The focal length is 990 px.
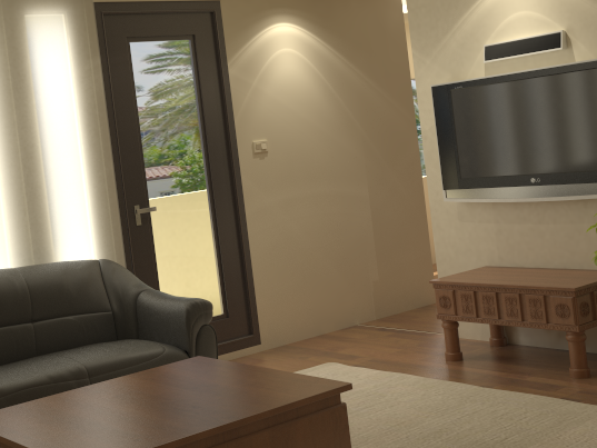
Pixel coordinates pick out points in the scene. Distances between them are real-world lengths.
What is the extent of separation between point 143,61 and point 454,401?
2.93m

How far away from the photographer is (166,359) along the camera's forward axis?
5202mm

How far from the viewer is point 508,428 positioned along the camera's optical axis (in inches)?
186

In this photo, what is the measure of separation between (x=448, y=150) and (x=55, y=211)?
252 cm

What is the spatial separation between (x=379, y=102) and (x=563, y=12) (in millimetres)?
2171

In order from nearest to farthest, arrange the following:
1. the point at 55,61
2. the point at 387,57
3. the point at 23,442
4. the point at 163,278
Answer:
the point at 23,442
the point at 55,61
the point at 163,278
the point at 387,57

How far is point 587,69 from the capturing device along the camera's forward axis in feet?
18.4

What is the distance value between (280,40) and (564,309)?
287cm

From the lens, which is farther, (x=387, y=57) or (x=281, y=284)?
(x=387, y=57)

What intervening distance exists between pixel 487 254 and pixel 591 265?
0.74 metres

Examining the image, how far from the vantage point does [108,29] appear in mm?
6204

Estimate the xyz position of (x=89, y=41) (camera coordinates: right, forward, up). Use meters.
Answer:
(-1.31, 6.07, 1.15)

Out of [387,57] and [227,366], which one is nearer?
[227,366]

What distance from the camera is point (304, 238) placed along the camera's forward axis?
723cm

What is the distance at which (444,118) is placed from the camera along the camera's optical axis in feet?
21.0

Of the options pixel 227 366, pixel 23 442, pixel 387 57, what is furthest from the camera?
pixel 387 57

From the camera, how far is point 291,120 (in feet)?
23.5

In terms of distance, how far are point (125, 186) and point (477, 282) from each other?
2260 millimetres

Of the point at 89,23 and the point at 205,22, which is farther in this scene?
the point at 205,22

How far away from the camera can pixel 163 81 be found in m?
6.51

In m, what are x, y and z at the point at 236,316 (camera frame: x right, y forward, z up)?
(-0.43, 6.85, -0.64)

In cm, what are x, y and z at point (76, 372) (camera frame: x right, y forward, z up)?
(-111, 487, -74)

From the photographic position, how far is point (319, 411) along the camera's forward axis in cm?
383
